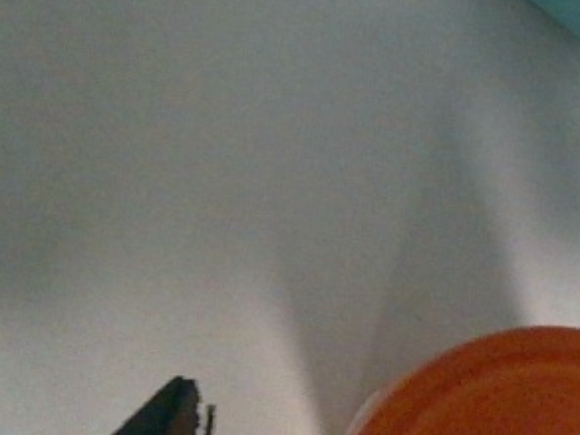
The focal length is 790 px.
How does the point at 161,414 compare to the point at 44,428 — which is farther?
the point at 44,428

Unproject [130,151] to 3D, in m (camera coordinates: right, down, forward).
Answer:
(-0.033, -0.014, 0.168)

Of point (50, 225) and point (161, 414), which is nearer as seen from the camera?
point (161, 414)

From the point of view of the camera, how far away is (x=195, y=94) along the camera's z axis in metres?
0.17

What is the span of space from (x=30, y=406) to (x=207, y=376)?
0.03 meters

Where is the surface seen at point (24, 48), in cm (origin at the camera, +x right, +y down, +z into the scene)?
(-5.5, -3.6, 17.3)

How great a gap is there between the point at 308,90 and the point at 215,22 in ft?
0.08

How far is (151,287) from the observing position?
6.42 inches

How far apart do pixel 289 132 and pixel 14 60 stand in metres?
0.06

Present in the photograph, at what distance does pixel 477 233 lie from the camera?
0.16 m

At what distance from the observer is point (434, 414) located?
0.263ft

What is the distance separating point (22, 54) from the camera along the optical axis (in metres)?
0.17

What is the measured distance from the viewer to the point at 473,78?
0.17 m

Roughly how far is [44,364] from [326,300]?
0.185 feet

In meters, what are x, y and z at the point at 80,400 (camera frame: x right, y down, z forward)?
(-0.040, 0.035, 0.159)

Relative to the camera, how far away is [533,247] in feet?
0.53

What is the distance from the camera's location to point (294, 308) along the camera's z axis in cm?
16.1

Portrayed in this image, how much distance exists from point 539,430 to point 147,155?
110mm

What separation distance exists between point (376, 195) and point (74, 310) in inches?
2.55

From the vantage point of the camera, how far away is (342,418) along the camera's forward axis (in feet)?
0.52

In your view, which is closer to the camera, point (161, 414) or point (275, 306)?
point (161, 414)
